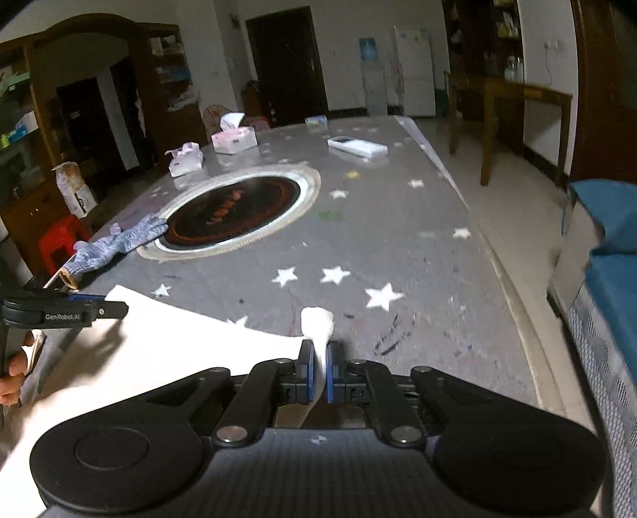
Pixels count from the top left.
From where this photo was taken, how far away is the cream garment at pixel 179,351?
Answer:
Roughly 215 mm.
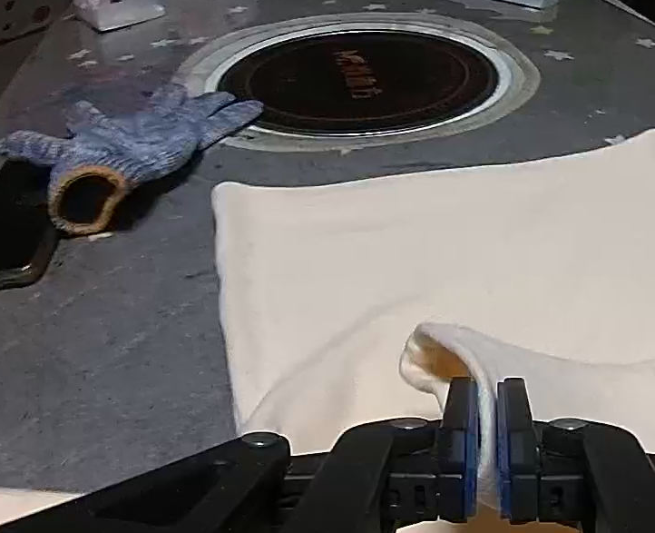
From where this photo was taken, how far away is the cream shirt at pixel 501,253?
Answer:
Roughly 324 mm.
